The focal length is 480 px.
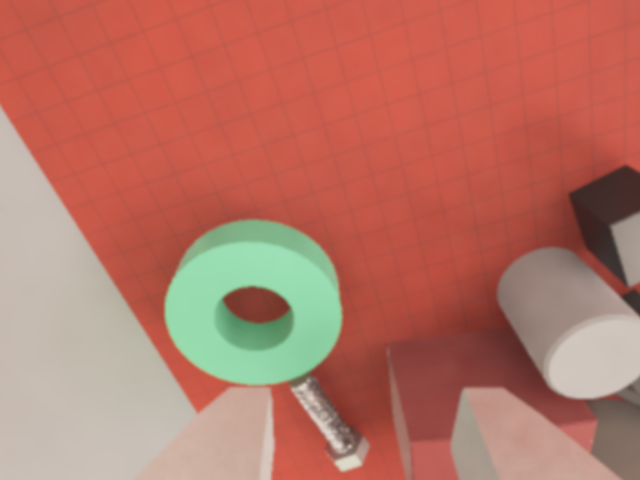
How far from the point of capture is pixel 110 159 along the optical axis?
0.587 ft

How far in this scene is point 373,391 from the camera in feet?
0.772

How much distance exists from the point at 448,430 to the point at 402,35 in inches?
5.44

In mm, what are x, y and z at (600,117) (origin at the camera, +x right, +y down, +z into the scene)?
(101, -44, 177)

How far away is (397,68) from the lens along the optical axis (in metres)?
0.168

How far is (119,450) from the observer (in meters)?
0.251

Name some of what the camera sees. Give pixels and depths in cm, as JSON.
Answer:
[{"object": "bolt", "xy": [342, 439], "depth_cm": 22.9}, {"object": "block", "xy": [435, 402], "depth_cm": 18.5}, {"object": "cylinder", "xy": [573, 324], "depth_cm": 16.0}]

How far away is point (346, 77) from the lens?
0.168 m

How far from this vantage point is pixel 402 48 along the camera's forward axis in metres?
0.165

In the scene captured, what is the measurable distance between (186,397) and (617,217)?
20.0cm

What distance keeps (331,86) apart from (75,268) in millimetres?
127

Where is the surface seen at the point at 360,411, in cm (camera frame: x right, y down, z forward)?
(2.1, 8.7, 24.1)

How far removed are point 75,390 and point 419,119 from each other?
20.0cm

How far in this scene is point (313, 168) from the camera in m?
0.183

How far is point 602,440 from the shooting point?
221 millimetres
